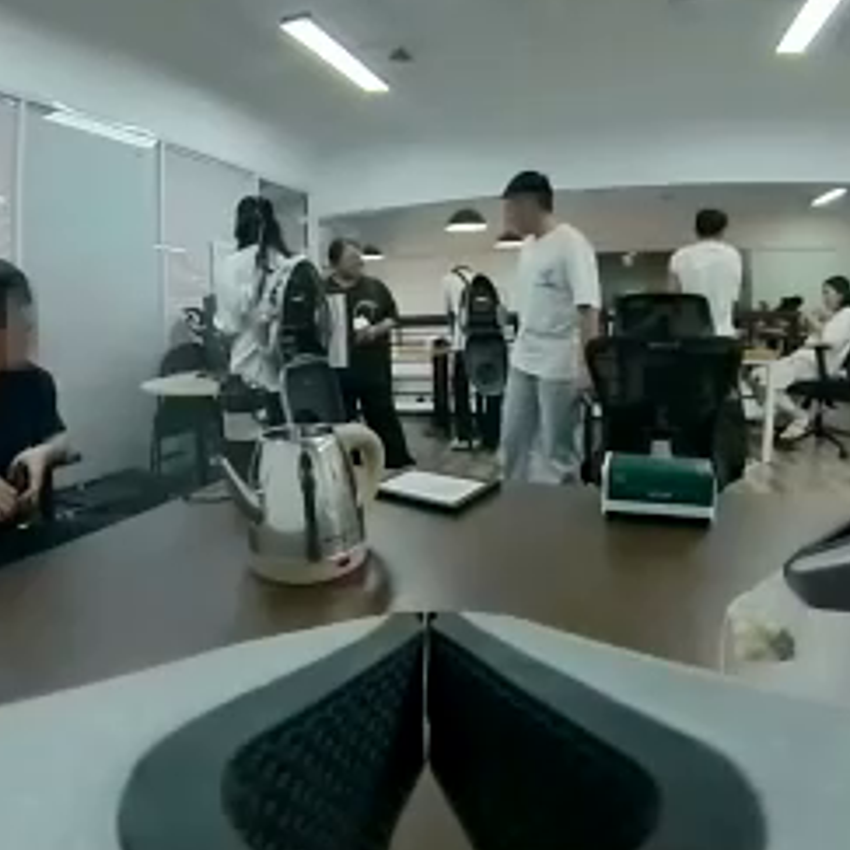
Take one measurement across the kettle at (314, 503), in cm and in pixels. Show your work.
Real size ≈ 16.7 cm
Edge pixels: (236, 503), (369, 503)
Size in the image = 369 - 236 = 133 px
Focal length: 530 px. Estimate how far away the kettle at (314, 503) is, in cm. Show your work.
Depth = focal length × real size / size in the image = 530 × 16.7 / 133 = 66.5 cm
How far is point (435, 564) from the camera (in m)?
0.66
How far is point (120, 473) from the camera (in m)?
3.04
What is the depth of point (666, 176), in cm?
447.7
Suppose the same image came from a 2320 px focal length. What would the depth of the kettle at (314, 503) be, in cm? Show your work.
Depth = focal length × real size / size in the image = 2320 × 16.7 / 133 = 291.3 cm
